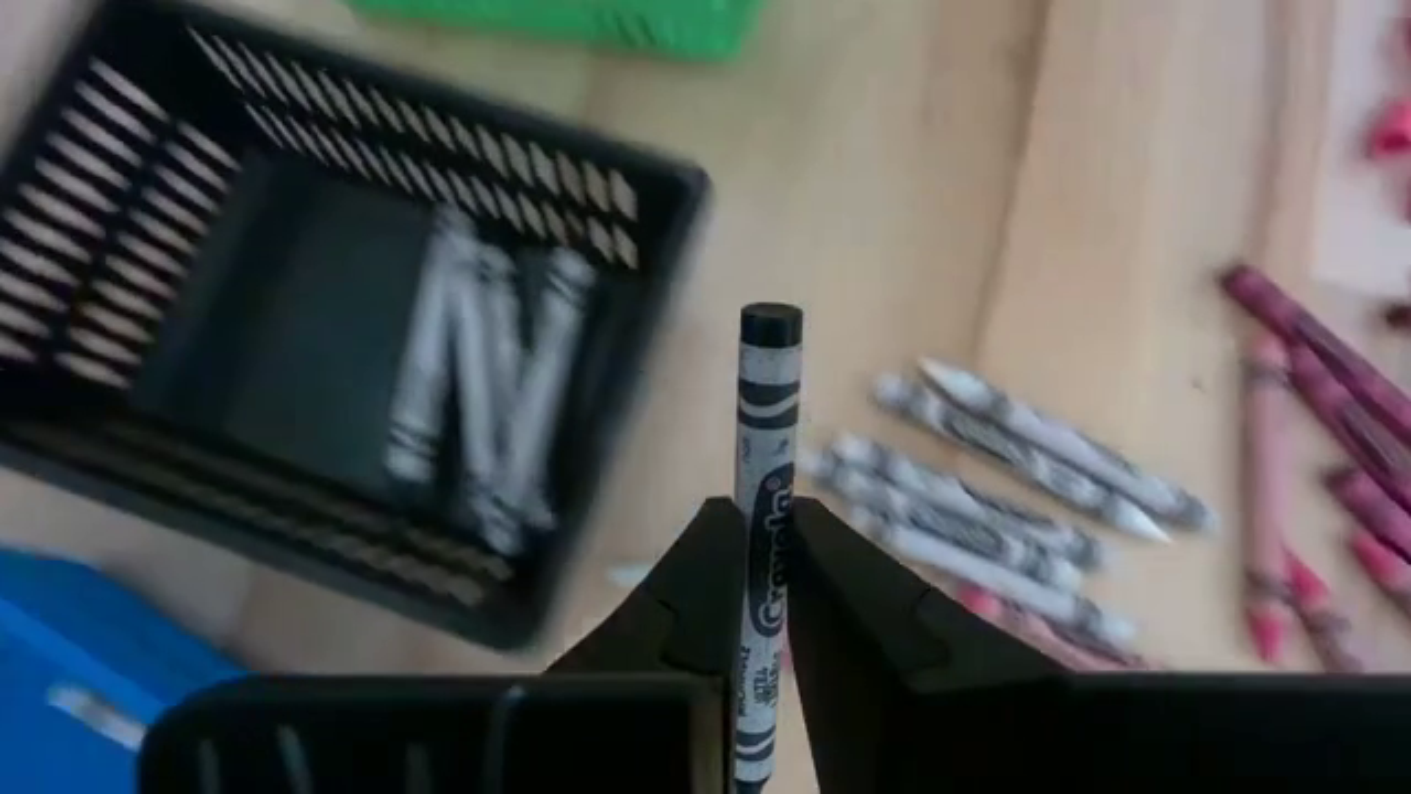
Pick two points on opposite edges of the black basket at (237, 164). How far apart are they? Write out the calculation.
Physical size: about 10.9 cm
Opposite edges: (220, 540), (395, 74)
Apparent size = sqrt((395 - 220)^2 + (540 - 74)^2) = 498 px
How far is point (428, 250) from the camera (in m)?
0.21
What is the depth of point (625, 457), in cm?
20.1
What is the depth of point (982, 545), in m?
0.19
